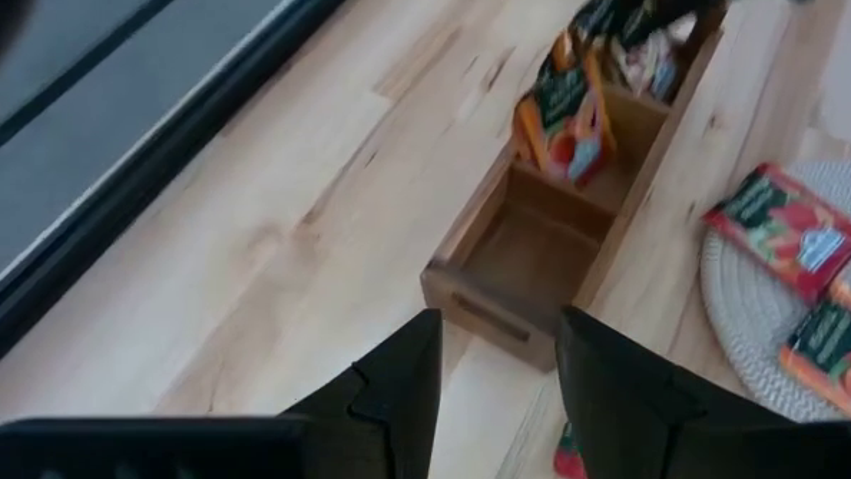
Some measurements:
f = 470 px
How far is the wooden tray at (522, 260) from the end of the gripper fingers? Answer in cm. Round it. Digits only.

17

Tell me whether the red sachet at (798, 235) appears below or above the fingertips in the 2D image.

above

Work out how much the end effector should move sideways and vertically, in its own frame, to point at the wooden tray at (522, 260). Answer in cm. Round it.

3 to the right, 4 down

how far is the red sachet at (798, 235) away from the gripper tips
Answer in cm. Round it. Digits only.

25

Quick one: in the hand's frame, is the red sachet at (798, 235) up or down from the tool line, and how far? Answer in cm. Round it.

3 down

